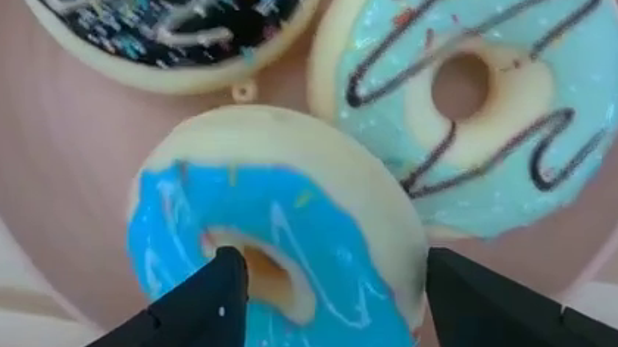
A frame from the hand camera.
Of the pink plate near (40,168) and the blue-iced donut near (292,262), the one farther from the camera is the pink plate.
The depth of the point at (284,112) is 11.3 centimetres.
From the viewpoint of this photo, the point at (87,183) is 14.7 centimetres away.
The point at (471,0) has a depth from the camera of 11.4 centimetres.
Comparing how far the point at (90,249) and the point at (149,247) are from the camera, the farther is the point at (90,249).
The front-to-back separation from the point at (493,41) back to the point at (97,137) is 2.9 centimetres.
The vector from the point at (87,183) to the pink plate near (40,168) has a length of 1.4 centimetres.
